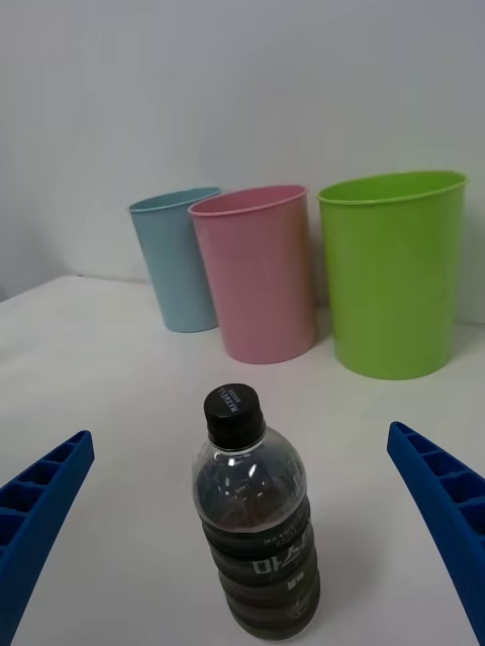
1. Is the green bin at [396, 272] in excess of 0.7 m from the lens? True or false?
False
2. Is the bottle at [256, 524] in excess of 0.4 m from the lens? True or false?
False
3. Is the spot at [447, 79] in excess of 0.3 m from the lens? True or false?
True
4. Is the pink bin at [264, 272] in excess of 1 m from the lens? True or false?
False
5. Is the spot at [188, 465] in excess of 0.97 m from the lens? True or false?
False
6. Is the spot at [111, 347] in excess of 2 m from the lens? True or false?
False
